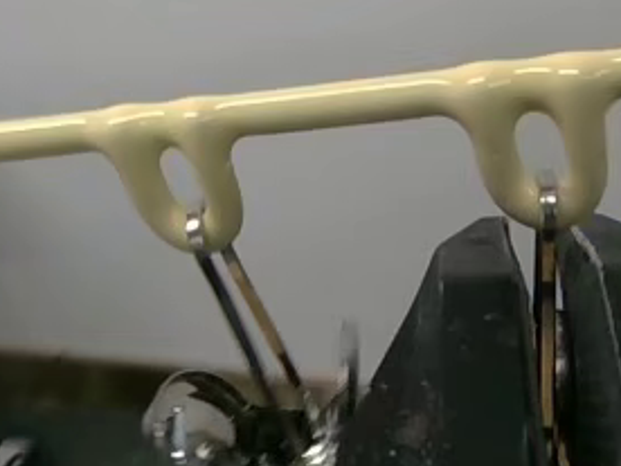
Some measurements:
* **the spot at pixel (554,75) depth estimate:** 9.4cm
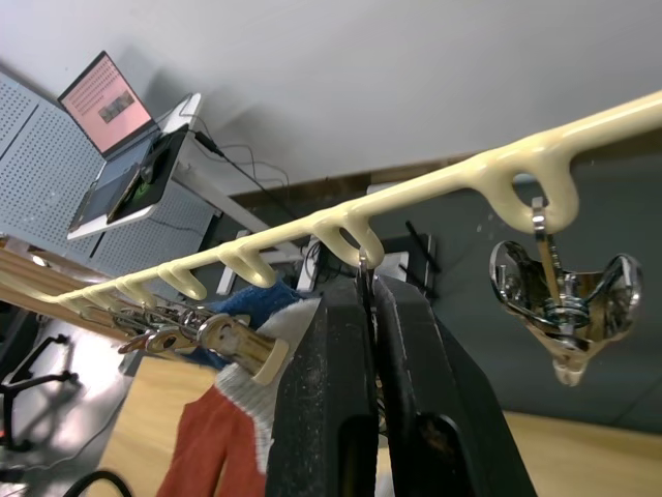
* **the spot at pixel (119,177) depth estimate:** 110.9cm
